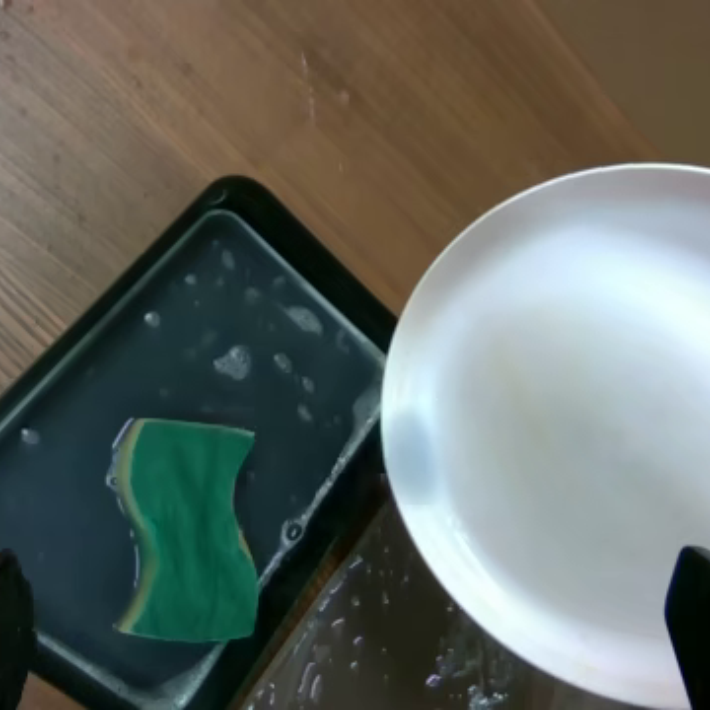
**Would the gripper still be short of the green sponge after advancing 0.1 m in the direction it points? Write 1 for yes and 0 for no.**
1

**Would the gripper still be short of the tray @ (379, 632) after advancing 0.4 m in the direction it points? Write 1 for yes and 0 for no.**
0

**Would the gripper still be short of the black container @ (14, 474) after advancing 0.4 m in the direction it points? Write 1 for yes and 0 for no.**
0

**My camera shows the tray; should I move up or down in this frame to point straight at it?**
down

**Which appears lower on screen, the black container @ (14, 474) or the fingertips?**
the fingertips

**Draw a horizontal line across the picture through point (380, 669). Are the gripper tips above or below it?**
above

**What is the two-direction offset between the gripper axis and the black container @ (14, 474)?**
left by 0.17 m and down by 0.13 m

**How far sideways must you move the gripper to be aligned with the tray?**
right by 0.02 m

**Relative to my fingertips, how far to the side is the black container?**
left by 0.17 m

